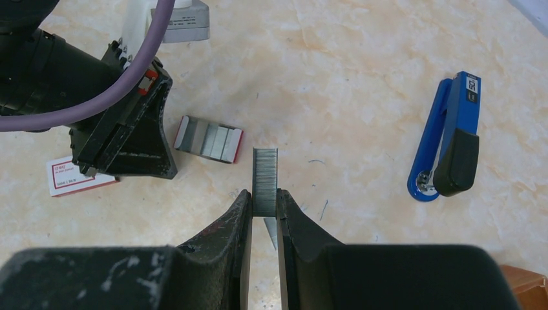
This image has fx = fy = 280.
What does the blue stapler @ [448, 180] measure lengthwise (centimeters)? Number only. 14.5
